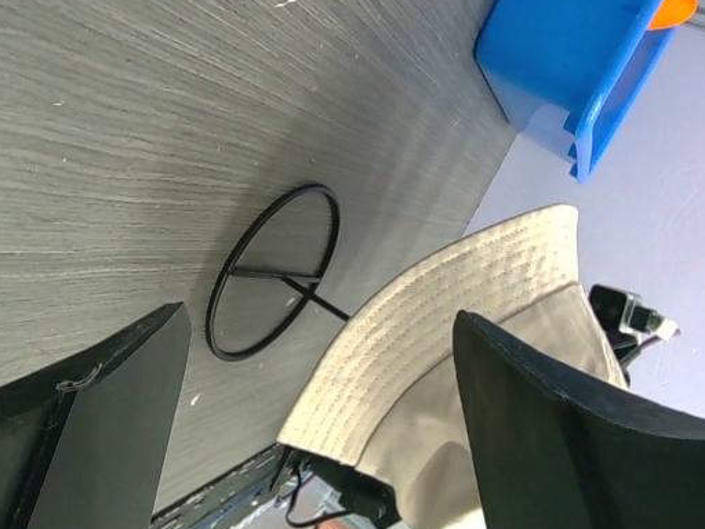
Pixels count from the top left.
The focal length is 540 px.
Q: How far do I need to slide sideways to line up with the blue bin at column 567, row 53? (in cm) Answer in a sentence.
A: Laterally, the blue bin lies away from the gripper tips by 19.8 cm to the right.
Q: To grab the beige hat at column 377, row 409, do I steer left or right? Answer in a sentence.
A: With respect to the fingers, the beige hat at column 377, row 409 is located on the right.
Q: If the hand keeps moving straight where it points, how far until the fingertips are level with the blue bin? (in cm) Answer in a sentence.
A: The gripper's remaining advance to be level with the blue bin is 32.4 cm.
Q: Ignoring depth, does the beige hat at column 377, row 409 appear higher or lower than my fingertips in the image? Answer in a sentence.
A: The beige hat at column 377, row 409 is lower in the image.
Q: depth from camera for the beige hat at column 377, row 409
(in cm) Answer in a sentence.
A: The beige hat at column 377, row 409 sits 28.8 cm from the camera.
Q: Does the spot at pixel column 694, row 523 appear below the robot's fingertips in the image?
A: Yes.
